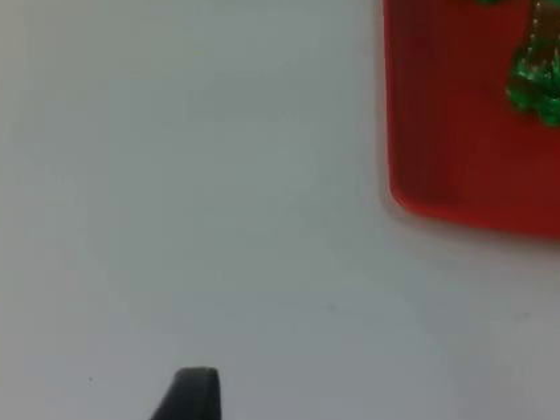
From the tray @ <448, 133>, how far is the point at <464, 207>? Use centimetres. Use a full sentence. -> Measured point to point, the tray @ <448, 133> and the point at <464, 207> are 7.3 centimetres apart.
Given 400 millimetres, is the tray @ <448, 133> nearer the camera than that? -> No.
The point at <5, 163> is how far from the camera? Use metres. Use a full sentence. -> Measured from the camera, the point at <5, 163> is 0.535 metres away.
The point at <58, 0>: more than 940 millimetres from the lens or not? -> No.
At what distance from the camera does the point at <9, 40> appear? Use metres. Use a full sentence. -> From where the picture was taken, the point at <9, 40> is about 0.615 metres away.
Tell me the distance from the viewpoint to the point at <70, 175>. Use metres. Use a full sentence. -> The camera is separated from the point at <70, 175> by 0.528 metres.
